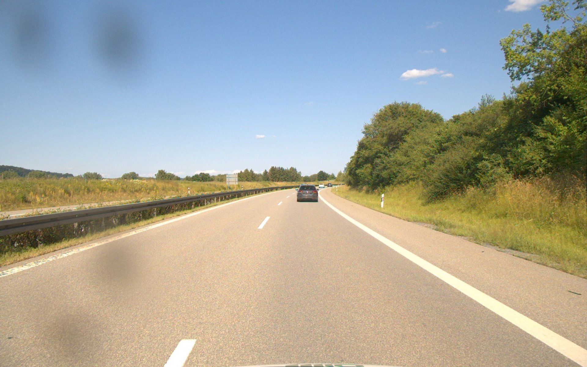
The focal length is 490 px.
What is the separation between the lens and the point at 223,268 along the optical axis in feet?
28.4

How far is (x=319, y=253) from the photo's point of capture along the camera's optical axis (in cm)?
1081

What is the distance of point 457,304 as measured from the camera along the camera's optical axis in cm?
641

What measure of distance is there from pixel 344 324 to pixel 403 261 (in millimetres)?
4853

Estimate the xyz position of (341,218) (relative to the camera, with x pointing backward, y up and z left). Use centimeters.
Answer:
(-2217, -161, -194)

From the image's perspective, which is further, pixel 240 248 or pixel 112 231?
pixel 112 231

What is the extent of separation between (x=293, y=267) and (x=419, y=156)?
36364mm

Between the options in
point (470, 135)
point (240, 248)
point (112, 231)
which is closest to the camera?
point (240, 248)

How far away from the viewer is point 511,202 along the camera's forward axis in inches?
810

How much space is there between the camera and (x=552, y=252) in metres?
11.2

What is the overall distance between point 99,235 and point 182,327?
30.8ft

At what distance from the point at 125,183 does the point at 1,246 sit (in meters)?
62.1

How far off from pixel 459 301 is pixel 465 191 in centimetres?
2343

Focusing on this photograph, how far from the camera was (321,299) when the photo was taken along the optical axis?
6.58 m

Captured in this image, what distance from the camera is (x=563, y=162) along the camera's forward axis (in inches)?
792

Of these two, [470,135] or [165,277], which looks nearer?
[165,277]

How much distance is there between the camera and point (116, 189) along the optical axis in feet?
208

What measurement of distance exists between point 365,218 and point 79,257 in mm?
14252

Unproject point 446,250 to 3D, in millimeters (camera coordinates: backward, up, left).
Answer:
(-11561, -1565, -3472)

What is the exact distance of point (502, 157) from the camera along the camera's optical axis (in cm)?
2072

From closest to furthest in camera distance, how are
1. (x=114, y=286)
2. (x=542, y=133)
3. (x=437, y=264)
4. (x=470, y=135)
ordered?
1. (x=114, y=286)
2. (x=437, y=264)
3. (x=542, y=133)
4. (x=470, y=135)

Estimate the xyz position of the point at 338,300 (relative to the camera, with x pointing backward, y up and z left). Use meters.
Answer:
(-6.47, -1.50, -0.53)

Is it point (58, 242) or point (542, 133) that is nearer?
point (58, 242)
